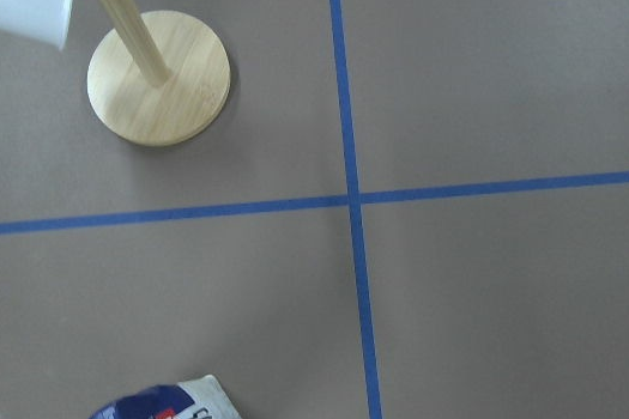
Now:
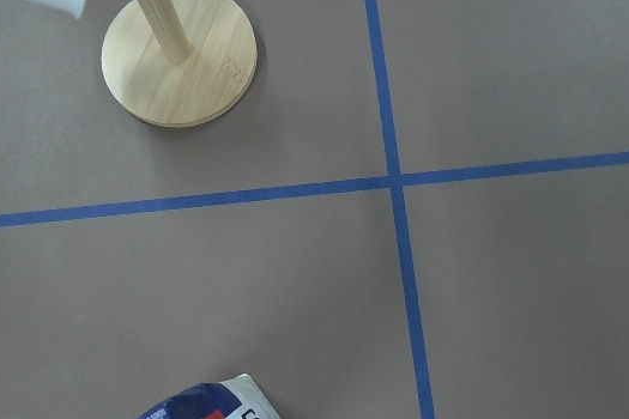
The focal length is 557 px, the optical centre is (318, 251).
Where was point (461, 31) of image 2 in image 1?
[421, 60]
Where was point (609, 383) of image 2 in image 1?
[542, 390]
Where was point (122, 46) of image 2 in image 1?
[106, 70]
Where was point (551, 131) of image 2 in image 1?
[500, 155]
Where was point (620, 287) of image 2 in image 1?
[556, 302]
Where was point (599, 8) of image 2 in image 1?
[550, 41]
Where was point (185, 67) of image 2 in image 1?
[163, 90]
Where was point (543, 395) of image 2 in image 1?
[481, 399]
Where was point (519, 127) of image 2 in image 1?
[470, 151]
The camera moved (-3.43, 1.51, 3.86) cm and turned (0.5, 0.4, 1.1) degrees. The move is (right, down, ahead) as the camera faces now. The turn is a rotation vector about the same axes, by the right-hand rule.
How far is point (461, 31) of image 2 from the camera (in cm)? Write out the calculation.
Match in image 1: (421, 60)
Lens distortion: small
Corrected for the turn = (421, 60) rotated by (-0.5, -0.4, -1.1) degrees = (413, 64)
Shift in x = 413 - 461 = -48 px
Pixels from centre = 413 - 318 = 95 px
Depth = (focal length * move right - pixels from centre * move ahead) / shift = (557 * (-3.43) - 95 * 3.86) / (-48) = (-1910.51 - 366.7) / (-48) = -2277.21 / (-48) = 47.4 cm
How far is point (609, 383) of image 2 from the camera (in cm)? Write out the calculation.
Match in image 1: (542, 390)
Lens distortion: small
Corrected for the turn = (542, 390) rotated by (-0.5, -0.4, -1.1) degrees = (541, 390)
Shift in x = 541 - 609 = -68 px
Pixels from centre = 541 - 318 = 223 px
Depth = (focal length * move right - pixels from centre * move ahead) / shift = (557 * (-3.43) - 223 * 3.86) / (-68) = (-1910.51 - 860.78) / (-68) = -2771.29 / (-68) = 40.8 cm
